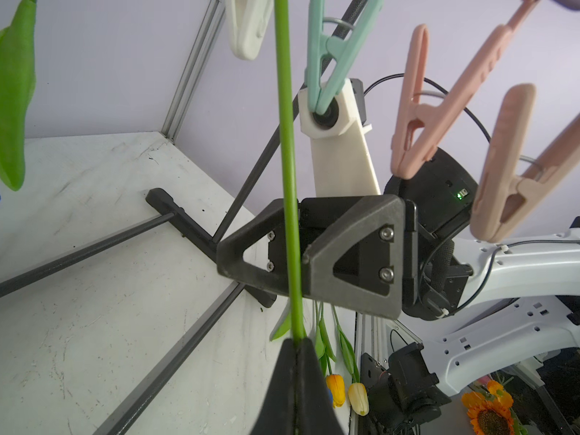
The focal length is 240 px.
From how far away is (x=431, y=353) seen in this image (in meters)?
0.382

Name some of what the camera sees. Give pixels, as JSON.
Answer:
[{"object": "mint peg", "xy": [330, 48]}]

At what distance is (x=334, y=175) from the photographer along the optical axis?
18.5cm

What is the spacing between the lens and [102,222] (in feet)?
1.326

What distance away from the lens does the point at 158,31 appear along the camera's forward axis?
0.525 m

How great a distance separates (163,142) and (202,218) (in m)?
0.263

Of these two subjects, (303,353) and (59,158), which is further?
(59,158)

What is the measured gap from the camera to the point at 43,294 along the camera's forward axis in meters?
0.298

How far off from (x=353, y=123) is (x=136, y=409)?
33.8 cm

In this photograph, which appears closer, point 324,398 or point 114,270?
point 324,398

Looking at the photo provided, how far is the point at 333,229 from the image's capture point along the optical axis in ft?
0.380

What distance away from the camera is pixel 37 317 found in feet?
0.922

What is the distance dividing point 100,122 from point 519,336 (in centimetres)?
84.1

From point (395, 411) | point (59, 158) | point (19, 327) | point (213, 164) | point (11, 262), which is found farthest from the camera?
point (213, 164)

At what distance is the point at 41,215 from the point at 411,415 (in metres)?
0.612

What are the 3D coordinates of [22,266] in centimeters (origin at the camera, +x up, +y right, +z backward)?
(-5.4, -31.9, -30.4)

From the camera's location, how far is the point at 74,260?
33.6 centimetres

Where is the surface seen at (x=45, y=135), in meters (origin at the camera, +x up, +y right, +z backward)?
(0.145, -0.459, -0.475)
